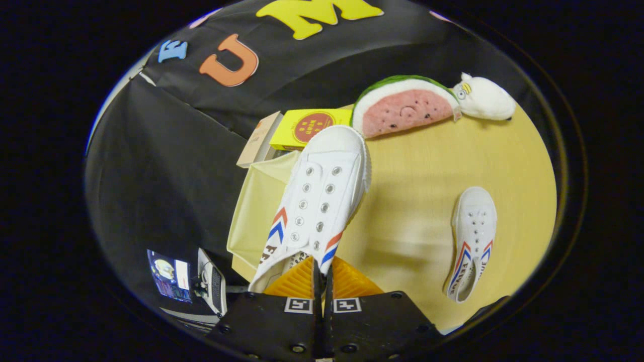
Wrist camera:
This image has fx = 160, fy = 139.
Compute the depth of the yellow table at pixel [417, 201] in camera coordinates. The camera depth at the yellow table at pixel [417, 201] is 297 mm.
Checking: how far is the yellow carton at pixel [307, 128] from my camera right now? The yellow carton at pixel [307, 128] lies at roughly 472 mm from the camera.
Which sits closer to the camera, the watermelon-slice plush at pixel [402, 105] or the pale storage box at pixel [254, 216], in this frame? Comparing the watermelon-slice plush at pixel [402, 105] with the pale storage box at pixel [254, 216], the nearer to the camera is the watermelon-slice plush.
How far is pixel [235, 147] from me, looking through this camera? From the viewpoint of this photo, pixel [235, 147] is 911 mm away.
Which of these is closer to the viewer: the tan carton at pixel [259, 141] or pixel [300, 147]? Comparing the tan carton at pixel [259, 141] and pixel [300, 147], the smaller distance from the camera belongs to pixel [300, 147].
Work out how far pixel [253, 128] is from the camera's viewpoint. The camera is separated from pixel [253, 128] by 847 mm.
